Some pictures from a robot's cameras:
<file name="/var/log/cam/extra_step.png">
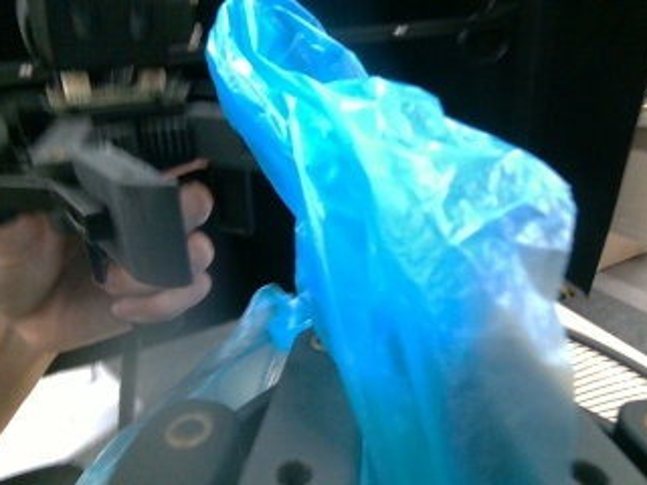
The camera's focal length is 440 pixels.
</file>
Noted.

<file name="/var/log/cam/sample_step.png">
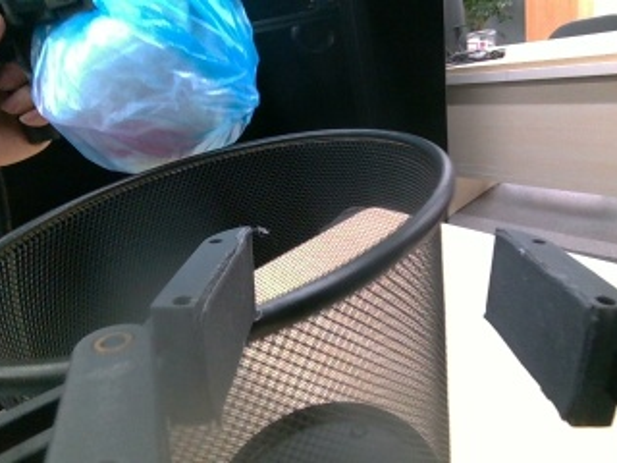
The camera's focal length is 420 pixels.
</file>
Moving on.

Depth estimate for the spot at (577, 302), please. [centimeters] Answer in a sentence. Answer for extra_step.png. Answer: The spot at (577, 302) has a depth from the camera of 169.2 cm.
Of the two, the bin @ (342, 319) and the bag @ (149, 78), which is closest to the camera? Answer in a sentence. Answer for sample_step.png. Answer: Between the bin @ (342, 319) and the bag @ (149, 78), the one more in the foreground is the bin.
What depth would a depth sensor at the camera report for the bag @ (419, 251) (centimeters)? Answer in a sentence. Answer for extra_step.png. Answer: Measured from the camera, the bag @ (419, 251) is 5.8 cm away.
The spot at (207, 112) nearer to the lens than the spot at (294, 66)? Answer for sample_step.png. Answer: yes
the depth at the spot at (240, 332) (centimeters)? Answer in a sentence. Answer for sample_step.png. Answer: The camera sees the spot at (240, 332) at a depth of 8.4 cm.
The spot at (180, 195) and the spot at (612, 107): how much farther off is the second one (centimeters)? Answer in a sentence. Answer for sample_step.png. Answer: Relative to the spot at (180, 195), the spot at (612, 107) is further back by 101.8 cm.
